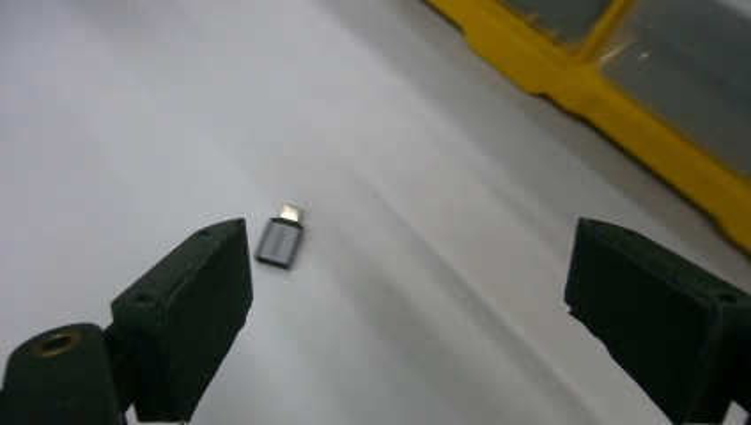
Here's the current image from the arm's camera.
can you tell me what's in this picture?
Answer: a small grey usb-style adapter with a metal plug lies on a pale surface between two black gripper fingers, with part of a yellow-framed case at the top right.
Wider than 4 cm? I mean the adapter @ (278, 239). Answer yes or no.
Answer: No.
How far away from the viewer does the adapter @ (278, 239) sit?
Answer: I'd say 15.4 cm.
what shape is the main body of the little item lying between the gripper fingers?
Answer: a small flat rectangle
